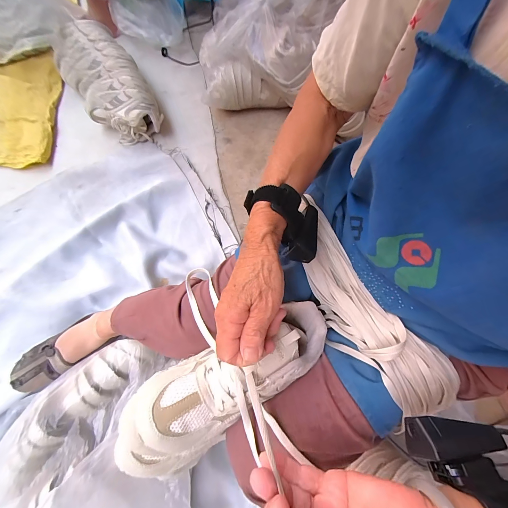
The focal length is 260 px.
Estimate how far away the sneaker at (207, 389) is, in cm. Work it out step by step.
Edge pixels: (118, 466), (315, 304)
Real span parallel to the image plane ≈ 29.3 cm
Apparent span = √((315 - 118)² + (466 - 304)²) = 255 px
Depth = focal length · real span / apparent span = 260 · 29.3 / 255 = 29.9 cm
